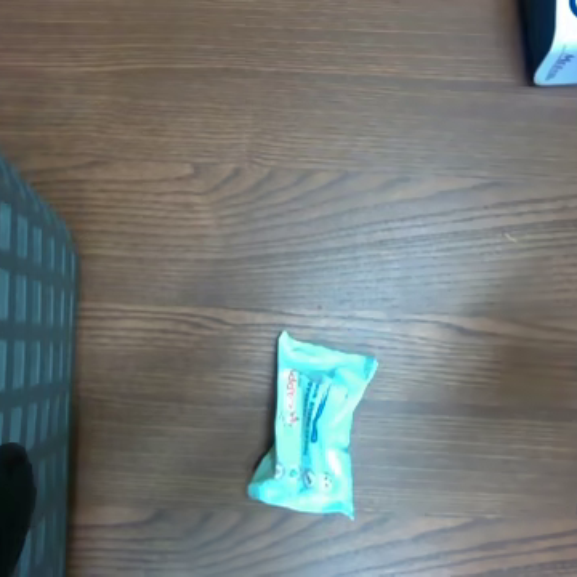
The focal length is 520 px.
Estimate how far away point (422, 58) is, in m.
0.47
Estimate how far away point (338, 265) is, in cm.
44.0
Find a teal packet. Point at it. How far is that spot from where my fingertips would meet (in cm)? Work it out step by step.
Where the fingertips would meet: pixel (294, 474), depth ≈ 9.5 cm
Teal packet: pixel (302, 481), depth ≈ 38.7 cm
Ahead = object depth - fingertip depth = 38.7 - 9.5 = 29.2 cm
Right of the fingertips ≈ 0.2 cm
Down from the fingertips ≈ 10.9 cm
Distance = sqrt(ahead^2 + right^2 + down^2) = sqrt(29.2^2 + 0.2^2 + 10.9^2) = 31.2 cm
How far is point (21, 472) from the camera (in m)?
0.09
